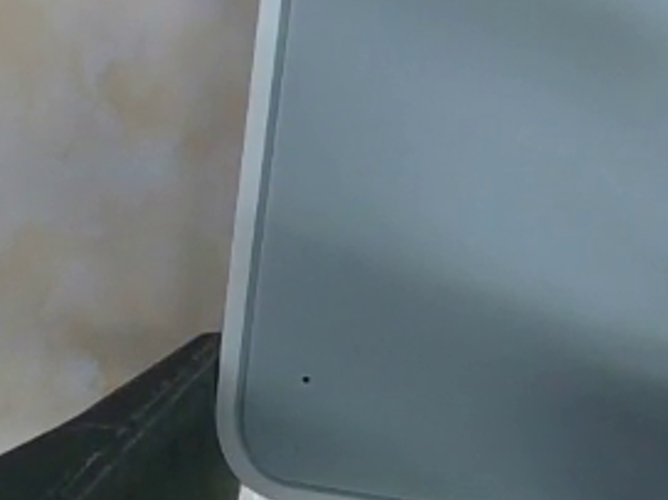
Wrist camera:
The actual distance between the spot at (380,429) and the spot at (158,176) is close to 4.8 centimeters.
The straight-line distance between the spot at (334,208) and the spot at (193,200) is 3.3 centimeters.
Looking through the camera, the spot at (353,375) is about 13.0 centimeters away.
